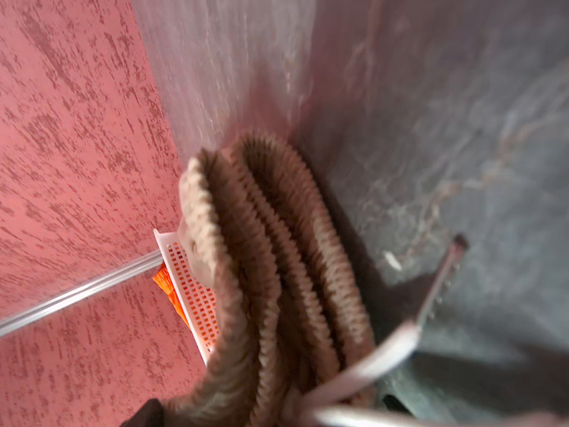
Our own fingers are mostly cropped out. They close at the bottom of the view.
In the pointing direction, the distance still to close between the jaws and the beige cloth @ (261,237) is 2.2 centimeters.
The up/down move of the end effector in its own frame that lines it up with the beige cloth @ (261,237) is 4.9 centimeters up.
